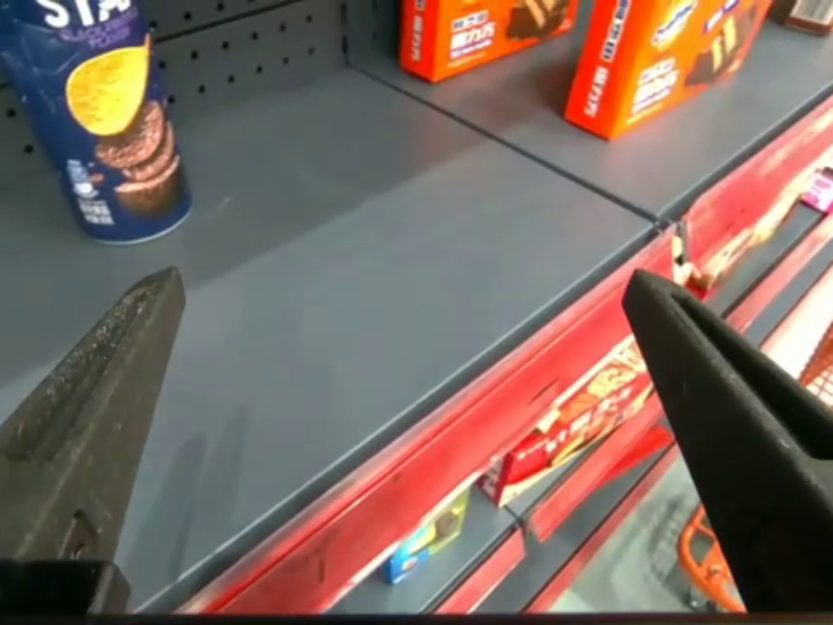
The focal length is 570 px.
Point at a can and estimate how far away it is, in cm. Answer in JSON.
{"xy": [72, 44], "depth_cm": 24.6}
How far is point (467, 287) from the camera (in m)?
0.292
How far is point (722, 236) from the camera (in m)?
0.355
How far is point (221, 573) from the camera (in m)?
0.196
